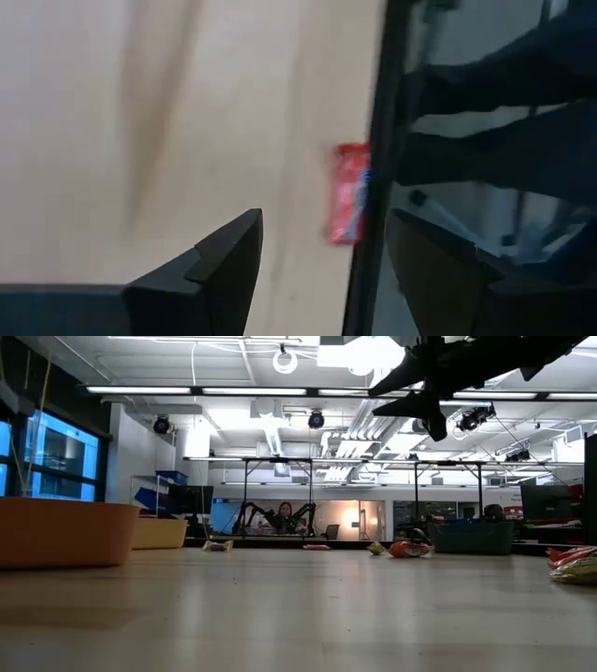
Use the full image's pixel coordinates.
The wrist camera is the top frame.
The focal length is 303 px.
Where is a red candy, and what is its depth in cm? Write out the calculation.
Location: (350, 193)
Edge pixels: (344, 245), (353, 143)
Size in the image = √((353 − 344)² + (245 − 143)²) = 102 px
Actual size ≈ 6.3 cm
Depth = focal length × actual size ÷ size in the image = 303 × 6.3 ÷ 102 = 18.7 cm
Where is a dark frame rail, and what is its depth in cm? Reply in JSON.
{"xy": [373, 158], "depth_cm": 19.0}
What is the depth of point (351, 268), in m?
0.194
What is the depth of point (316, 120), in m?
0.177
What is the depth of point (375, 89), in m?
0.189
